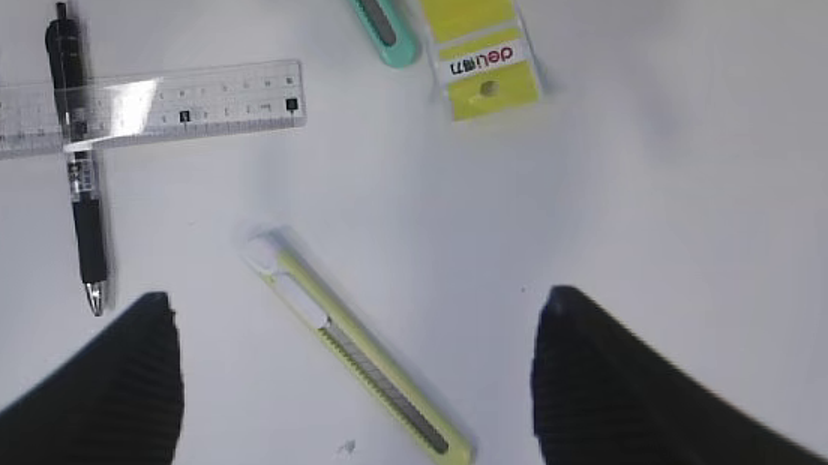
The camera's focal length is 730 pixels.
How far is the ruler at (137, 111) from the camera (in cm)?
33.7
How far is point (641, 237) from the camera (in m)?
0.287
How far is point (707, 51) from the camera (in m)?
0.280
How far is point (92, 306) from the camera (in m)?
0.345
